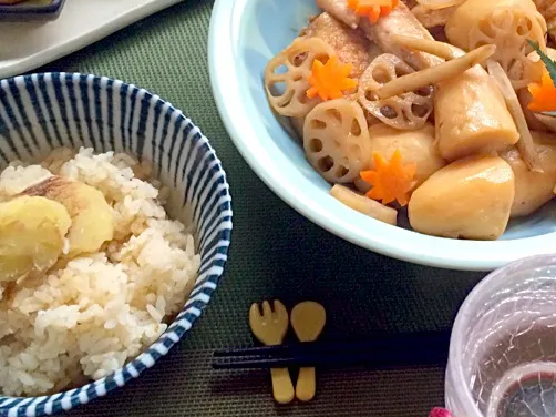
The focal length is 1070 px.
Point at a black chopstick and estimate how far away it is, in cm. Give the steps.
Pixel: (343, 353)
Endpoints: (213, 359), (448, 346)
Apparent size = √((448 - 213)² + (359 - 346)²) = 235 px
Actual size ≈ 9.6 cm
Depth = focal length · actual size / apparent size = 1070 · 9.6 / 235 = 43.7 cm
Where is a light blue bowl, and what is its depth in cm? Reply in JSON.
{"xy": [288, 7], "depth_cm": 49.3}
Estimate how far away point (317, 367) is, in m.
0.44
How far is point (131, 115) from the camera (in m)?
0.45
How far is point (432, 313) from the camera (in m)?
0.45
